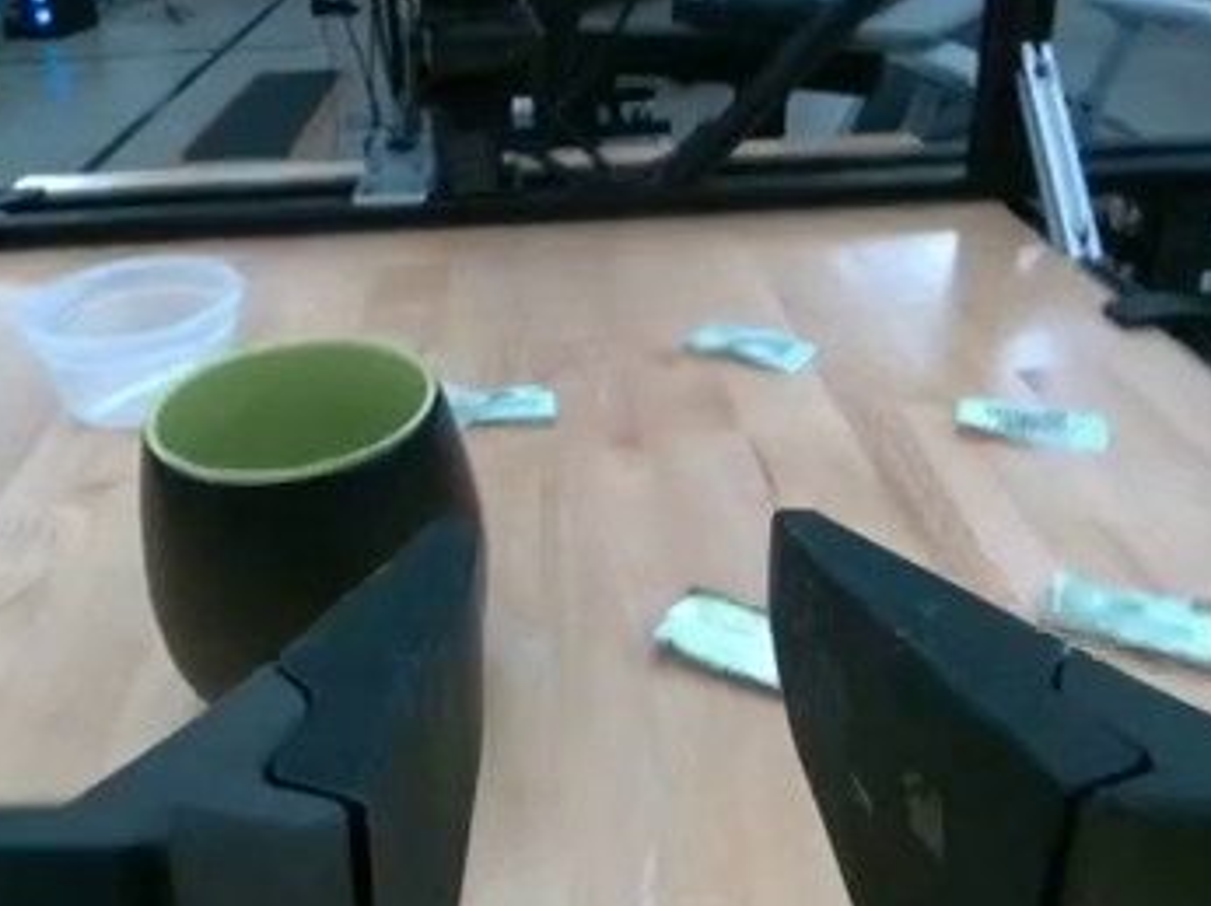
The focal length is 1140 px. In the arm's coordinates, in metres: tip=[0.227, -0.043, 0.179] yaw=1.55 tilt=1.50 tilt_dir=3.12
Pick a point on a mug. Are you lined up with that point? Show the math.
Mug: pixel (302, 498)
Spot straight below the gripper: below the picture
Gap right in the picture ≈ -0.068 m
Gap up in the picture ≈ 0.165 m
Picture right, in the arm's axes = (cos(yaw), sin(yaw)) = (cos(1.55), sin(1.55)) = (0.021, 1.000)
Picture up, in the arm's axes = (-sin(yaw), cos(yaw)) = (-1.000, 0.021)
Move = gap right · picture right + gap up · picture up = -0.068 · (0.021, 1.000) + 0.165 · (-1.000, 0.021) = (-0.166, -0.065) m
Goal = tip + move = (0.227, -0.043) + (-0.166, -0.065) = (0.061, -0.108) m
Length of the move = √((-0.166)² + (-0.065)²) = 0.178 m
Lined up (within 0.02 m)? 0.178 ≥ 0.02, so no
